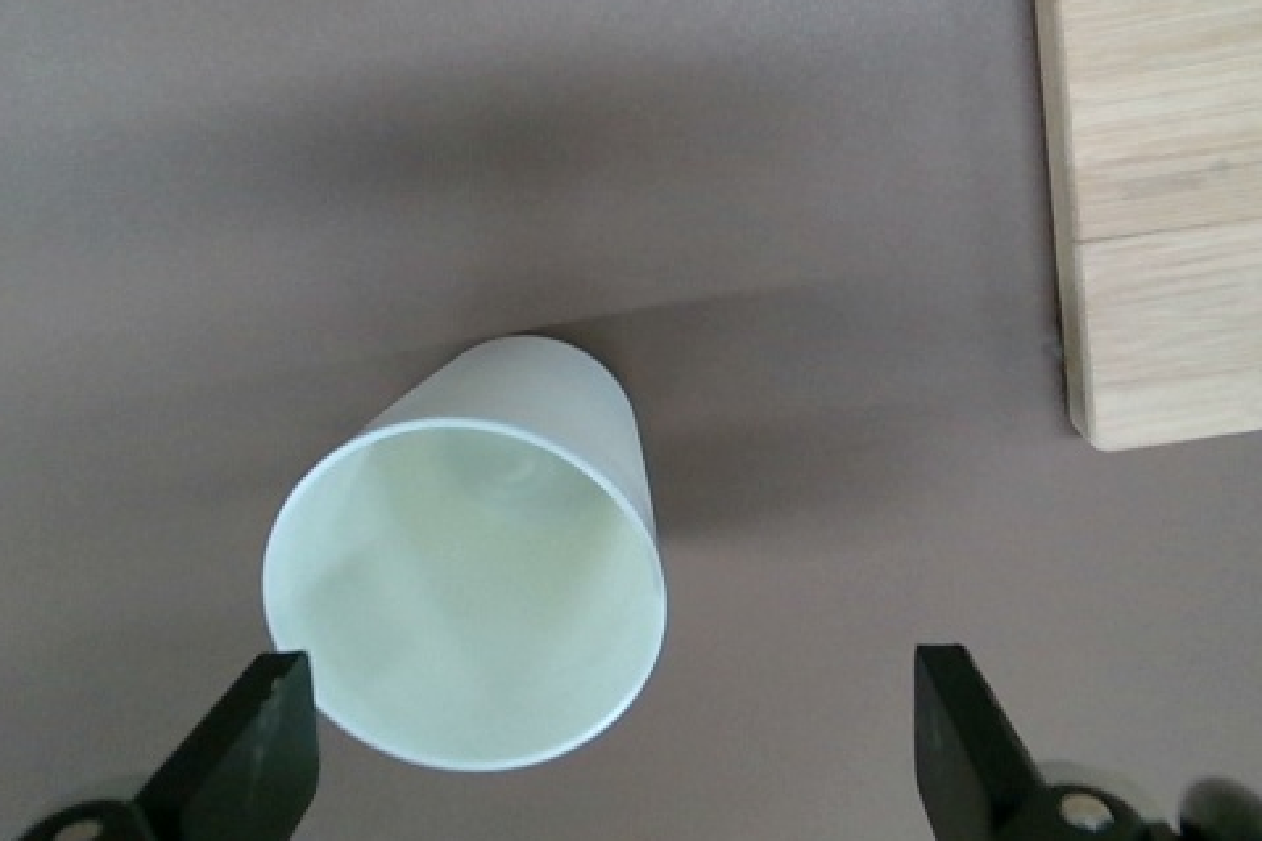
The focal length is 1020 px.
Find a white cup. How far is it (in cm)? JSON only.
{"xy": [459, 565], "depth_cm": 24.8}
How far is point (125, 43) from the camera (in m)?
0.245
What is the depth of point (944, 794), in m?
0.131
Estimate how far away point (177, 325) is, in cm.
26.3
